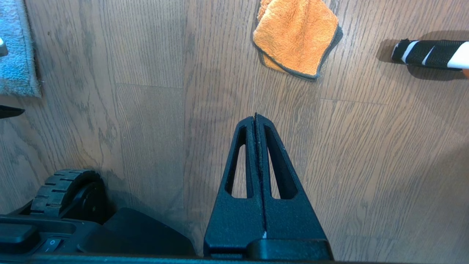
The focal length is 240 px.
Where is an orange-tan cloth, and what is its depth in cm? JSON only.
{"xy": [297, 32], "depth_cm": 35.7}
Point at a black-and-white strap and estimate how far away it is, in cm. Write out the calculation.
Pixel: (430, 53)
Edges: (430, 66), (431, 40)
Size in the image = sqrt((431 - 430)^2 + (66 - 40)^2) = 26 px
Physical size: about 3.4 cm
Depth = focal length * physical size / size in the image = 240 * 3.4 / 26 = 31.4 cm
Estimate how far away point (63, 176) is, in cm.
43.6
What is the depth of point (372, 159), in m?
0.47
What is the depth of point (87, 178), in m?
0.47
